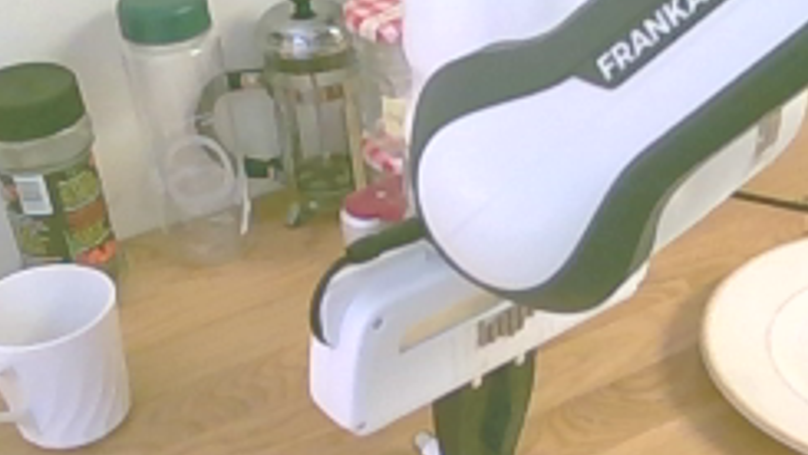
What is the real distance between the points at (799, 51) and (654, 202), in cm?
7.3
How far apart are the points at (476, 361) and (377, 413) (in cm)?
6.1
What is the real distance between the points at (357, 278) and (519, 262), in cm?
15.1
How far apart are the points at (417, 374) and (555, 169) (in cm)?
21.4
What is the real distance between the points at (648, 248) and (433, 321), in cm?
18.1
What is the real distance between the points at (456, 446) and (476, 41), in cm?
25.5
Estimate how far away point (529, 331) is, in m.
0.658
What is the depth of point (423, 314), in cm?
59.6
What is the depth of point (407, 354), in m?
0.601
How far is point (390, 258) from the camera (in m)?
0.585
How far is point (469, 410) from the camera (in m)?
0.668
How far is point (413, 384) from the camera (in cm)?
61.4
